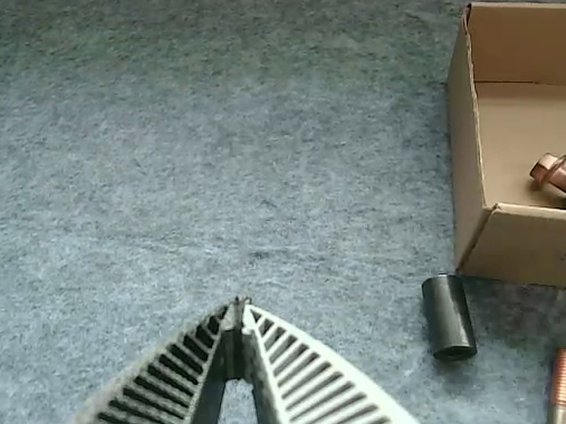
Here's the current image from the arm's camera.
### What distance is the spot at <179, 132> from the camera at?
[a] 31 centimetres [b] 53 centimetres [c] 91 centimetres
a

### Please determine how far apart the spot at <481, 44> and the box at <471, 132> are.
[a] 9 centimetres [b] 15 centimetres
a

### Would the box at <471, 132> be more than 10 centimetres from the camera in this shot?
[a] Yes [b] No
a

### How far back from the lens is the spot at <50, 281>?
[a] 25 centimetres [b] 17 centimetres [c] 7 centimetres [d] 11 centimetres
a

